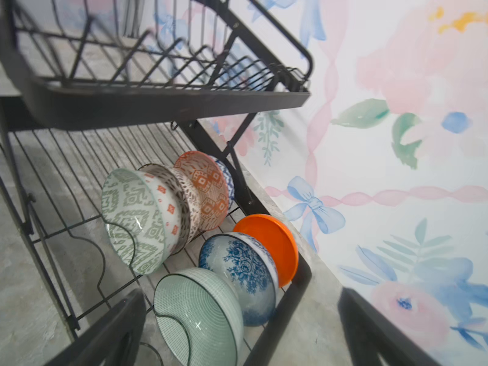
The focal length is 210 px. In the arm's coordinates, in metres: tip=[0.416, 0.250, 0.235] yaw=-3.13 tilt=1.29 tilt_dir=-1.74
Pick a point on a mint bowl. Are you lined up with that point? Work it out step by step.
Mint bowl: pixel (193, 313)
Spot straight below the gripper: (138, 358)
Gap right in the picture: about 0.047 m
Gap up in the picture: about 0.040 m
Picture right, in the arm's axes = (cos(yaw), sin(yaw)) = (cos(-3.13), sin(-3.13)) = (-1.000, -0.012)
Picture up, in the arm's axes = (-sin(yaw), cos(yaw)) = (0.012, -1.000)
Move = gap right * picture right + gap up * picture up = 0.047 * (-1.000, -0.012) + 0.040 * (0.012, -1.000) = (-0.047, -0.041) m
Target = tip + move = (0.416, 0.250) + (-0.047, -0.041) = (0.369, 0.209) m
Distance to move = sqrt((-0.047)^2 + (-0.041)^2) = 0.062 m
Lined up (within 0.02 m)? 0.062 >= 0.02, so no
